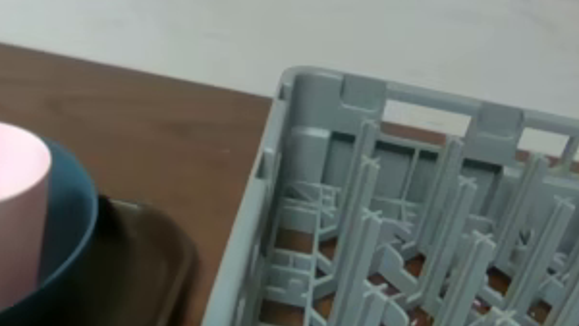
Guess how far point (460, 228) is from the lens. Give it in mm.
380 mm
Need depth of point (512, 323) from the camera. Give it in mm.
234 mm
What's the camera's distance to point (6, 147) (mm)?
298 mm
